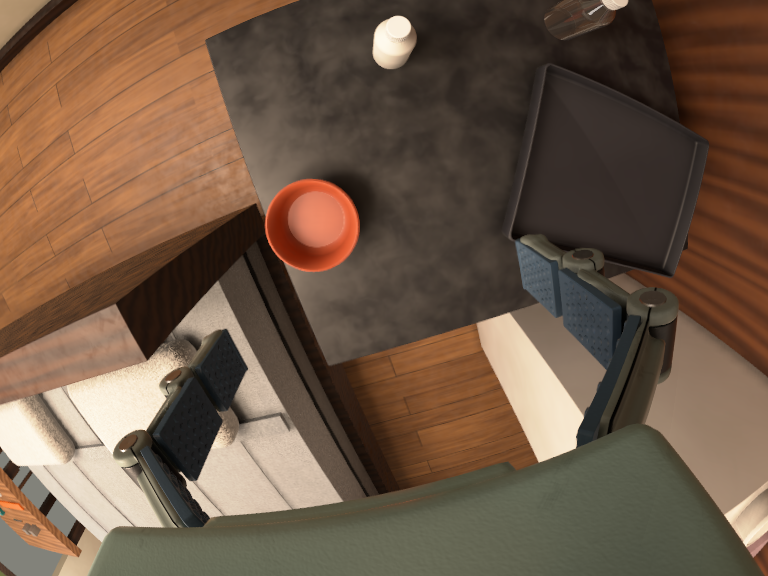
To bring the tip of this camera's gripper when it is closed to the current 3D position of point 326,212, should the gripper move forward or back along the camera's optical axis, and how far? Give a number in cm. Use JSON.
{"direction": "forward", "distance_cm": 26.3}

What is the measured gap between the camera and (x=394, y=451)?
1998 mm

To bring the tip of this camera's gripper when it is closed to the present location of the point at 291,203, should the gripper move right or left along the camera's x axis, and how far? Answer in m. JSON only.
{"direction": "left", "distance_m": 0.102}

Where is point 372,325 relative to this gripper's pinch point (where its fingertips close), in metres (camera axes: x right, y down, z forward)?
(-0.010, 0.040, 0.329)

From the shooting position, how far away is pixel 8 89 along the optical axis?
108.9 cm

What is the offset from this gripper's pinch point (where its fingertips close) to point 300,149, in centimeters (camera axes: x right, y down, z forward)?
(-9.1, -16.8, 24.0)

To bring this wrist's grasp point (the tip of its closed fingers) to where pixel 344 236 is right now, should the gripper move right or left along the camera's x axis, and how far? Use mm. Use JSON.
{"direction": "left", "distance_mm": 41}

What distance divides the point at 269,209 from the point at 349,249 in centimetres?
9.8

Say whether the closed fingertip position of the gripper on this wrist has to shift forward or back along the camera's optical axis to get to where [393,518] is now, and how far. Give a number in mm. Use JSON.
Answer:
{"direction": "back", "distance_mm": 129}

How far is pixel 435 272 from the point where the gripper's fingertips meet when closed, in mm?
314

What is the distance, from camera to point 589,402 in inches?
24.63

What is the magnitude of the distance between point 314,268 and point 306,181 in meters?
0.098

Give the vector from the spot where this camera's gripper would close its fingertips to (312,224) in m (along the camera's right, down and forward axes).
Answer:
(-0.079, -0.084, 0.267)

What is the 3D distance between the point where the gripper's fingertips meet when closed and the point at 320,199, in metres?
0.288

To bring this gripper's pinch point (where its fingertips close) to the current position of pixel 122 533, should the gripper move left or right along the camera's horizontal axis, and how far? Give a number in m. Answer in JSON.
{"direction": "left", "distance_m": 0.040}

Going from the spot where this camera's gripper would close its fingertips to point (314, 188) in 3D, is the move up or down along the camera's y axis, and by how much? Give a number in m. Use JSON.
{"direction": "up", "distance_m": 0.122}

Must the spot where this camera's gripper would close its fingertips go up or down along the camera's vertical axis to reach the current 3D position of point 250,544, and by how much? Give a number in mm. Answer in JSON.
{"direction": "down", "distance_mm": 26}

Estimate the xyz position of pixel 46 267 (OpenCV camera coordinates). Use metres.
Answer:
(-1.821, -0.111, 1.481)

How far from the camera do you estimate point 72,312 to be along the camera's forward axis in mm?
558

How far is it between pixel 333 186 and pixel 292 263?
9.8cm
